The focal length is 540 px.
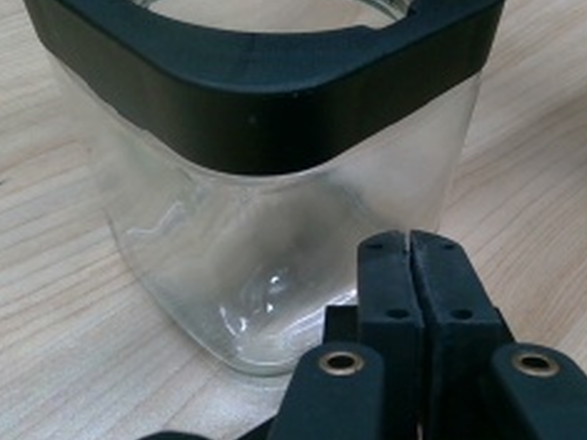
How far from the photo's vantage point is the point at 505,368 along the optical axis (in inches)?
2.72

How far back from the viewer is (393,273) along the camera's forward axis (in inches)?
3.90

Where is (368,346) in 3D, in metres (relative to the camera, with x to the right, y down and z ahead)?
(0.012, 0.019, 0.081)

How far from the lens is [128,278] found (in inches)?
8.59

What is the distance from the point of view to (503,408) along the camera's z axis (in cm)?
6.5

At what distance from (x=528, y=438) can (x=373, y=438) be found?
1.8 cm

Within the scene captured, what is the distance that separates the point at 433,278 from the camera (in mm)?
93

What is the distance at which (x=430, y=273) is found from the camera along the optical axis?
0.10 m

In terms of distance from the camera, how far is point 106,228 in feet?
0.78

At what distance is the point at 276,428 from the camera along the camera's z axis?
0.06 metres

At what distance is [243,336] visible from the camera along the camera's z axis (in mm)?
197

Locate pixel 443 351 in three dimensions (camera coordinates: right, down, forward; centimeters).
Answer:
(2.2, 2.0, 7.8)

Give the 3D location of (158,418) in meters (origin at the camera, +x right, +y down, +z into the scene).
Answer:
(-0.042, 0.062, 0.171)

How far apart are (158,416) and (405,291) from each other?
11.4cm

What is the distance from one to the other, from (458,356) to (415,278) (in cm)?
2.4
